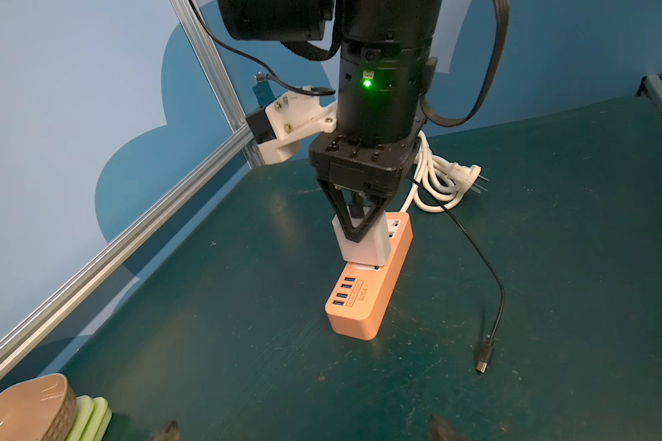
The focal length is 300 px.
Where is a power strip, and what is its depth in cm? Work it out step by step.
Pixel: (358, 301)
Endpoints: (346, 263), (396, 281)
Size in the image = √((396 - 346)² + (281 - 263)²) = 53 px
Physical size ≈ 5.4 cm
Depth = focal length × physical size / size in the image = 300 × 5.4 / 53 = 30.6 cm
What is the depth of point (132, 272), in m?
0.53
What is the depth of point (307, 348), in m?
0.30
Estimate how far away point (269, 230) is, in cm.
48.7
